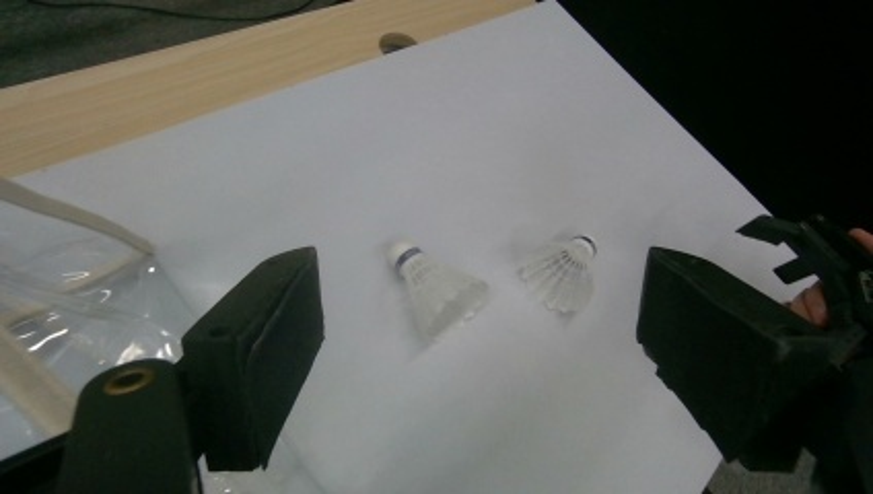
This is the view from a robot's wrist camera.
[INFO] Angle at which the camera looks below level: 59 deg
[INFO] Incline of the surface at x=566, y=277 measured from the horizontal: 2 deg
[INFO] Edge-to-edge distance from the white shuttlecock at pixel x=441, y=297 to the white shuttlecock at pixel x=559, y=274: 5.6 centimetres
